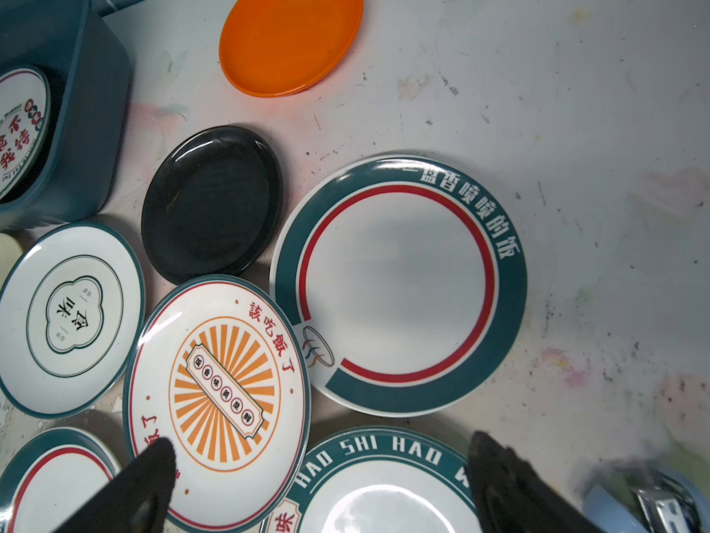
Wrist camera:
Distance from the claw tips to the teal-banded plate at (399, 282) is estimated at 0.16 m.
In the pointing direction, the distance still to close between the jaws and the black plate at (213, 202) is 0.23 m.
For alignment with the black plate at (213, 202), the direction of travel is left.
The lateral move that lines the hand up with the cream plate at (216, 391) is 0.08 m left.
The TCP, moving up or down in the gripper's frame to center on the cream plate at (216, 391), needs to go 0.10 m down.
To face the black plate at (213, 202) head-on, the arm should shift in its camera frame up.
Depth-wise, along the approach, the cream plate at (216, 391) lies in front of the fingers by 0.12 m.
